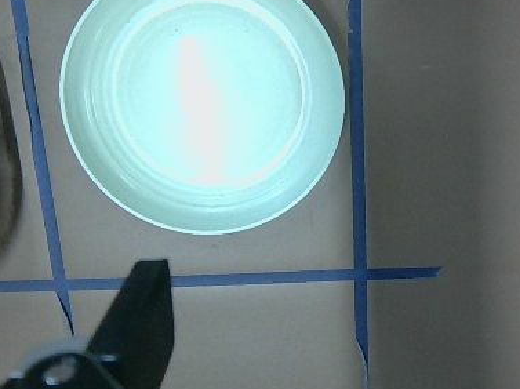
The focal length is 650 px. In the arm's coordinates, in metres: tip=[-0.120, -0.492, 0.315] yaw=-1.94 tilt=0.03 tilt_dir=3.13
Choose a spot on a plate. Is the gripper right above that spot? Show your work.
Plate: at (203, 98)
Going straight down, the gripper lands at: (339, 78)
Gap right in the image ≈ -0.098 m
Gap up in the image ≈ -0.016 m
Image right, in the arm's axes = (cos(yaw), sin(yaw)) = (cos(-1.94), sin(-1.94)) = (-0.361, -0.933)
Image up, in the arm's axes = (-sin(yaw), cos(yaw)) = (0.933, -0.361)
Move = gap right × image right + gap up × image up = -0.098 × (-0.361, -0.933) + (-0.016) × (0.933, -0.361) = (0.020, 0.097) m
Target = tip + move = (-0.120, -0.492) + (0.020, 0.097) = (-0.100, -0.395) m
Length of the move = √(0.020² + 0.097²) = 0.099 m
Lined up (within 0.02 m)? 0.099 ≥ 0.02, so no
